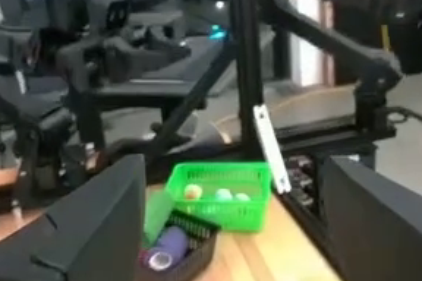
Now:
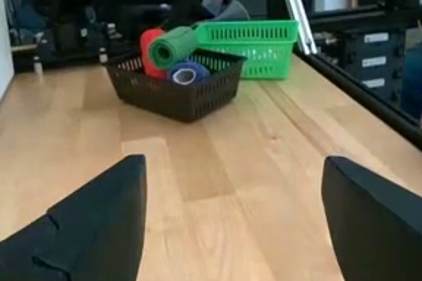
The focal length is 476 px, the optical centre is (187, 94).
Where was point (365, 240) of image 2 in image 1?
on the gripper
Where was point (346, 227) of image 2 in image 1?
on the gripper
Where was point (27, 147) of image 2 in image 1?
out of view
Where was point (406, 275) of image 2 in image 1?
on the gripper
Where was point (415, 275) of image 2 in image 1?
on the gripper
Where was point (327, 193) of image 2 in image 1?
on the gripper
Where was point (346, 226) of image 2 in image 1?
on the gripper
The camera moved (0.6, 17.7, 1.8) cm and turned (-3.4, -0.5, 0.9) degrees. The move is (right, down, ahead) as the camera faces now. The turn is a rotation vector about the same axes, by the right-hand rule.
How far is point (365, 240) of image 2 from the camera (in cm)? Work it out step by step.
Same point in image 1: it moves with the camera, so can't triangulate
Depth ≈ 8.5 cm
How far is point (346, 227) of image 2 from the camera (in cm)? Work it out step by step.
Same point in image 1: it moves with the camera, so can't triangulate
Depth ≈ 9.3 cm
